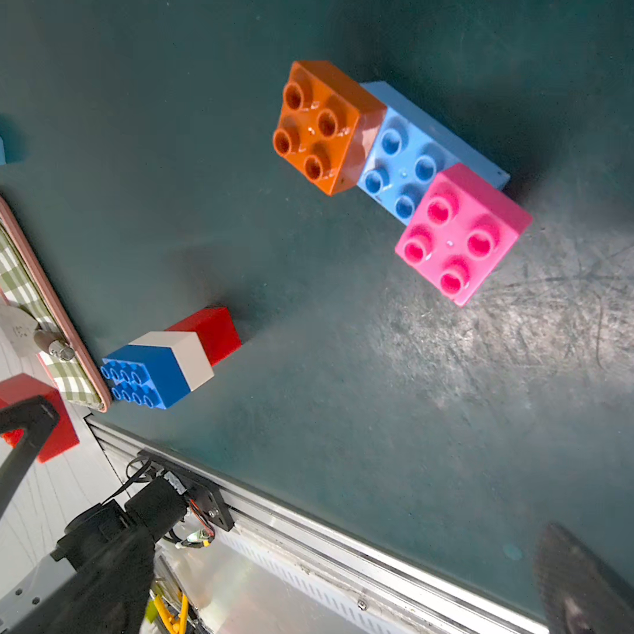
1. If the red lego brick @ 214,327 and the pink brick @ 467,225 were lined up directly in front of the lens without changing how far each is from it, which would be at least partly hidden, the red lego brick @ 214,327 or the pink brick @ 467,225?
the red lego brick
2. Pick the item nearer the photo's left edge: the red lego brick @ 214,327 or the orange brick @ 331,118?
the red lego brick
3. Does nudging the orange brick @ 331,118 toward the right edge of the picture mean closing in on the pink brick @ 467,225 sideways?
yes
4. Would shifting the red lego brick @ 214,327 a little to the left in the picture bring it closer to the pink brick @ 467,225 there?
no
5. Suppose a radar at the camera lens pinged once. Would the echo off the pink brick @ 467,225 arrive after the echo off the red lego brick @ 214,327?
no
